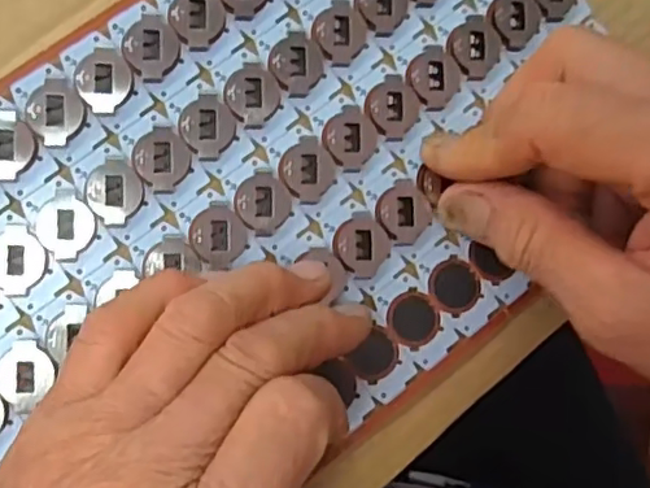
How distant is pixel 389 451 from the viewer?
0.793 feet

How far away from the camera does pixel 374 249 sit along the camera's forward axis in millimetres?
239

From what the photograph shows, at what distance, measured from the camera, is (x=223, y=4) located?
0.23 meters

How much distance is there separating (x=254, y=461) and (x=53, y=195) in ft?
0.35

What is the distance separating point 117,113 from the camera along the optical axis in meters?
0.22

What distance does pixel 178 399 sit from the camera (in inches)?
7.15

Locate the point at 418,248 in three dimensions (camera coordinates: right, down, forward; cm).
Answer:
(2.9, 0.2, 24.6)

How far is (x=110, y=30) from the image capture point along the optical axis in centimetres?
22.6

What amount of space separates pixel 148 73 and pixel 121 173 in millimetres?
32

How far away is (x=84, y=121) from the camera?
220 mm

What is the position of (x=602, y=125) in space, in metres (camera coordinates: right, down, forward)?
(0.071, -0.030, 0.199)

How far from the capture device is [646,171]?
7.66 inches

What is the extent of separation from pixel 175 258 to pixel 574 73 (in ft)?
0.43

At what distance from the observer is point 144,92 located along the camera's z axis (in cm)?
22.6

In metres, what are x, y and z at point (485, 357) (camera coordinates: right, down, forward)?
(0.053, 0.039, 0.252)

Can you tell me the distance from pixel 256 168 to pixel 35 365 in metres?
0.09
